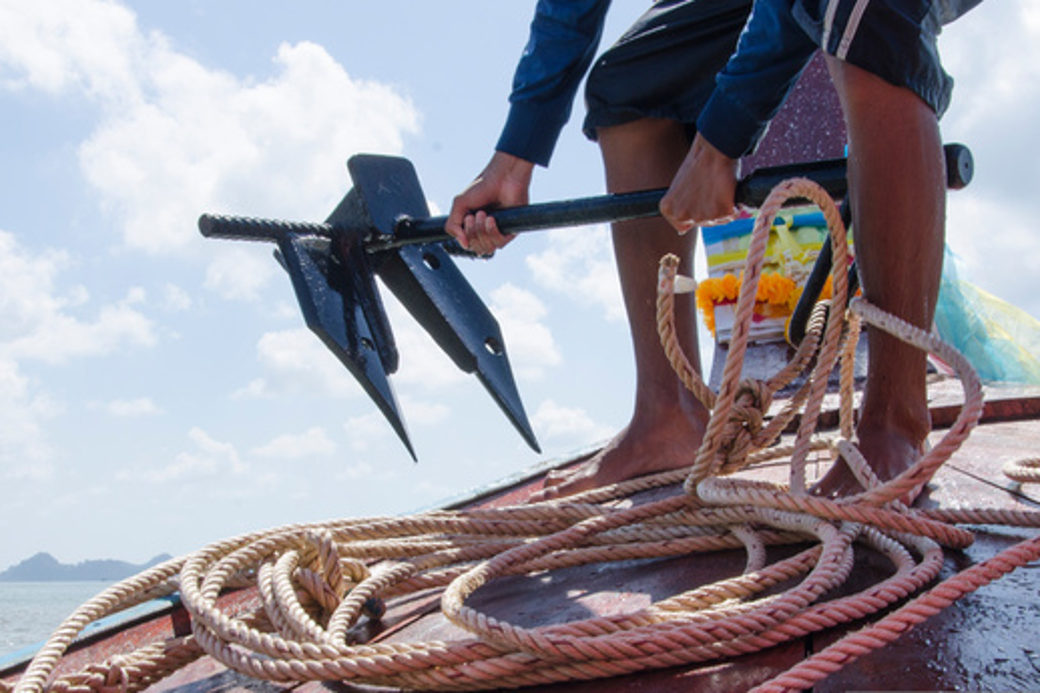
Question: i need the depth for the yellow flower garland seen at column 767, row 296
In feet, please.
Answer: 5.4 ft

